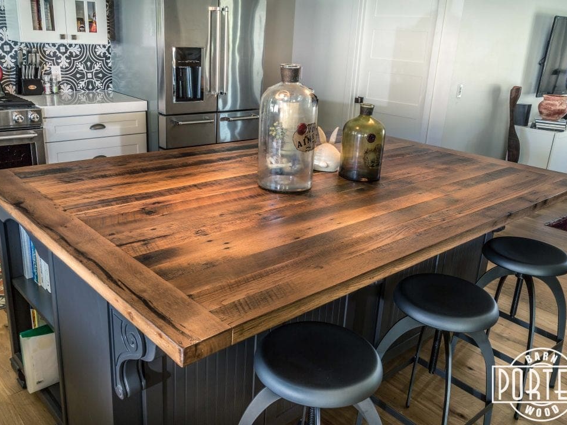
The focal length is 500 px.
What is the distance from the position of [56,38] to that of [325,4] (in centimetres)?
245

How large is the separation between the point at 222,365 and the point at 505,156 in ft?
15.9

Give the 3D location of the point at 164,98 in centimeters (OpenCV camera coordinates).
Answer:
(-88, -85, 374)

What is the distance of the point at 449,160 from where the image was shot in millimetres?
2452

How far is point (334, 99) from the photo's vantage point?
493 cm

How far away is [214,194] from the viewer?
1.70 meters

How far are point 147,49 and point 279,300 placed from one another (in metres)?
3.26

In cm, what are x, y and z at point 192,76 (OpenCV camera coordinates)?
(-69, -104, 384)

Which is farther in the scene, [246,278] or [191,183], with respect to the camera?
[191,183]

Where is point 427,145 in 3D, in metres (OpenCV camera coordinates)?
(0.81, -0.38, 2.84)

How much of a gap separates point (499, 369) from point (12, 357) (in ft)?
7.19

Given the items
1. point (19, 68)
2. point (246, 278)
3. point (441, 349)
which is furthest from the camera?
point (19, 68)

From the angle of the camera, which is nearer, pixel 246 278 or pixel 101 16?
pixel 246 278

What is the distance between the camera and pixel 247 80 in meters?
4.21

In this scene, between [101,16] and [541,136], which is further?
[541,136]

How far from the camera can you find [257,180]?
6.13ft

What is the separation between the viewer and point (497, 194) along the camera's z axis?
6.31 ft

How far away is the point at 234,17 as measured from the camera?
3.93 meters

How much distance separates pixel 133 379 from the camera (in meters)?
1.30

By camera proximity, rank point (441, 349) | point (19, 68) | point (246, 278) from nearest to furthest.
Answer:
1. point (246, 278)
2. point (441, 349)
3. point (19, 68)

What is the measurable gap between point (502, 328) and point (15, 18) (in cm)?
374

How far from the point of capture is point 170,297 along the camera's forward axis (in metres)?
1.01

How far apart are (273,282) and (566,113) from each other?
17.5 ft
